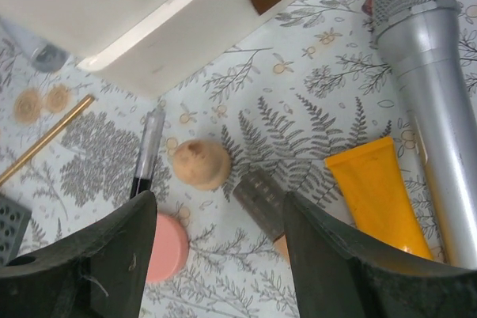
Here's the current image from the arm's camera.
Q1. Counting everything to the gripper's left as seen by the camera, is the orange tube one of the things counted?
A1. no

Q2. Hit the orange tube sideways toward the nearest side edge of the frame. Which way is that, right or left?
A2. right

